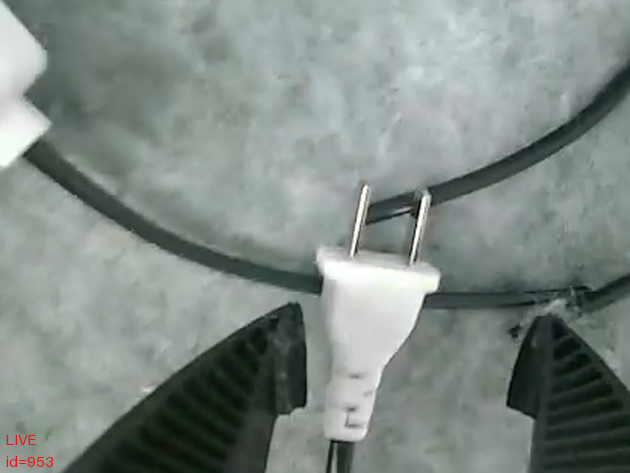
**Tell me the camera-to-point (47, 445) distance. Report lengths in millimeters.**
The camera is 157 mm from point (47, 445).

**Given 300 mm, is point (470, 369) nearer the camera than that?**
yes

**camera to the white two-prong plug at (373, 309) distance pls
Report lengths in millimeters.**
About 135 mm.

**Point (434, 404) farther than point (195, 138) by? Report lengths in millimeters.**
31 mm farther.

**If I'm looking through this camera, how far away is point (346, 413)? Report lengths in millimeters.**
Around 142 mm.

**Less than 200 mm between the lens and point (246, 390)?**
yes

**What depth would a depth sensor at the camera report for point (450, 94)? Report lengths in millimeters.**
The depth is 148 mm.

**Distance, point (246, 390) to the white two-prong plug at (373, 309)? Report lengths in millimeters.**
About 36 mm.

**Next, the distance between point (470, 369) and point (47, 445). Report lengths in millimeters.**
Roughly 100 mm in a straight line.

